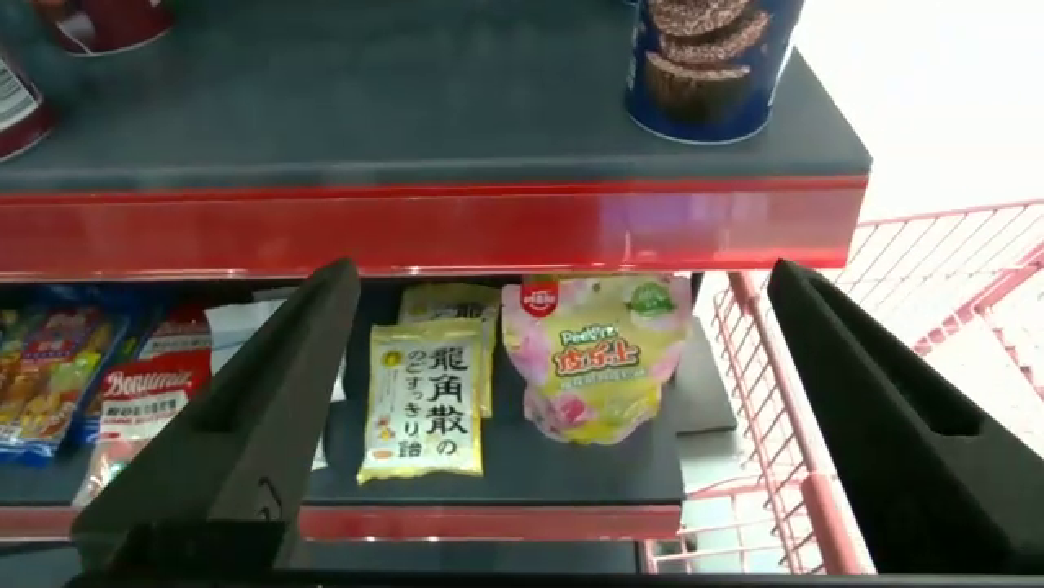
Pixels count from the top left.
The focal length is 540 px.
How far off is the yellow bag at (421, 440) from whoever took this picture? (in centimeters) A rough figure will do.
The camera is 58 cm from the yellow bag at (421, 440).
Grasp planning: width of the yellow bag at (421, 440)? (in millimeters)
It's about 121 mm across.
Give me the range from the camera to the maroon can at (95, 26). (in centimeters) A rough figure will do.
That's 30 cm.
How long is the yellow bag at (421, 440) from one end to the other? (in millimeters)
Looks like 175 mm.
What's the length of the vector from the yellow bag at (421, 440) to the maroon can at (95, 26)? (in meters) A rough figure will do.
About 0.43 m, straight-line.
